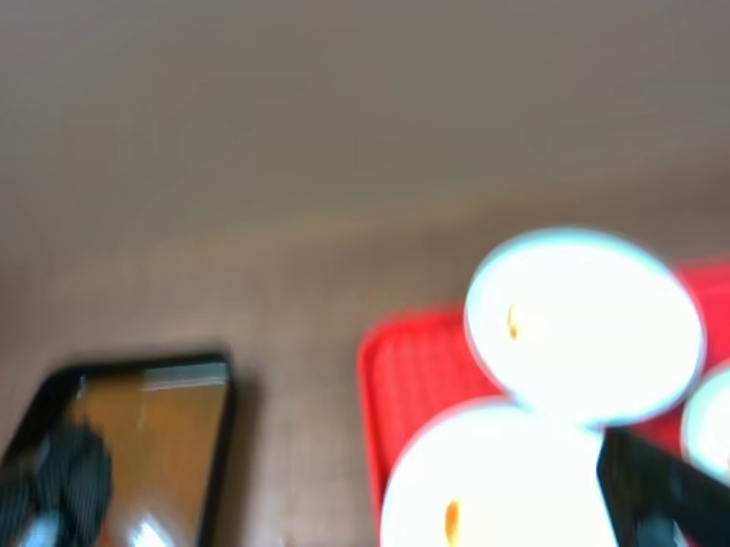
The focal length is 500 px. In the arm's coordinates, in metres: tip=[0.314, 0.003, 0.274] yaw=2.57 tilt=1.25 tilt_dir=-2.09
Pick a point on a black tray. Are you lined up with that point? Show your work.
Black tray: pixel (155, 441)
Going straight down, the gripper lands: below the picture
Gap right in the picture ~ -0.219 m
Gap up in the picture ~ 0.157 m
Picture right, in the arm's axes = (cos(yaw), sin(yaw)) = (cos(2.57), sin(2.57)) = (-0.841, 0.541)
Picture up, in the arm's axes = (-sin(yaw), cos(yaw)) = (-0.541, -0.841)
Move = gap right * picture right + gap up * picture up = -0.219 * (-0.841, 0.541) + 0.157 * (-0.541, -0.841) = (0.099, -0.251) m
Goal = tip + move = (0.314, 0.003) + (0.099, -0.251) = (0.413, -0.248) m
Distance to move = sqrt(0.099**2 + (-0.251)**2) = 0.270 m
Lined up (within 0.02 m)? 0.270 >= 0.02, so no
